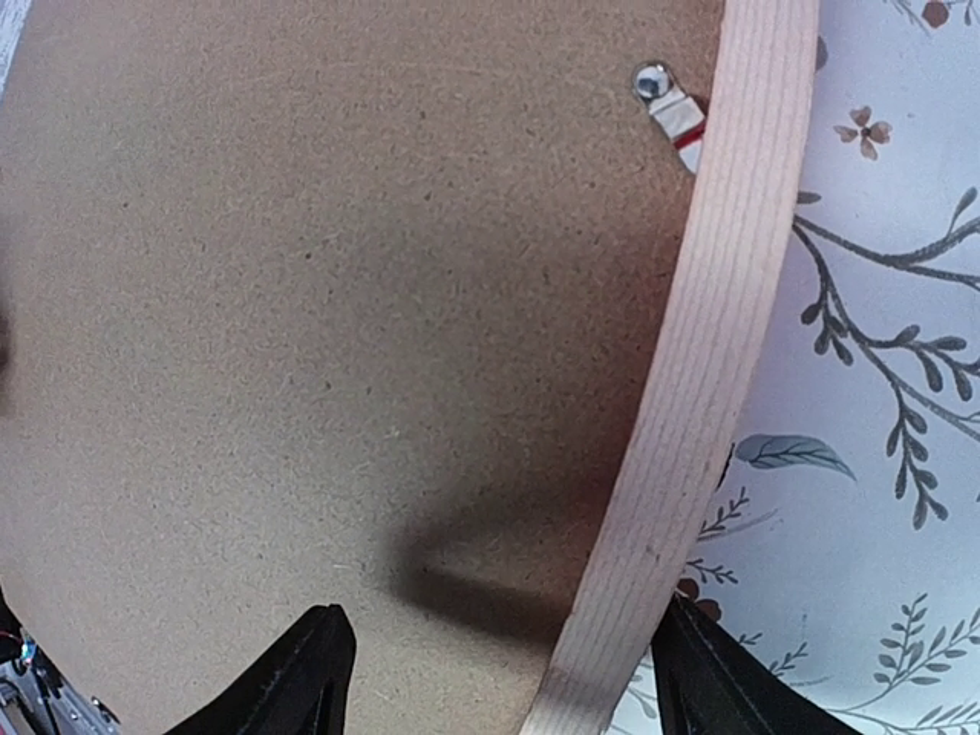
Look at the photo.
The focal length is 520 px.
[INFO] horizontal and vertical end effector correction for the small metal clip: 3.2 cm right and 9.4 cm up.
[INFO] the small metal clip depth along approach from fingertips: 3.6 cm.
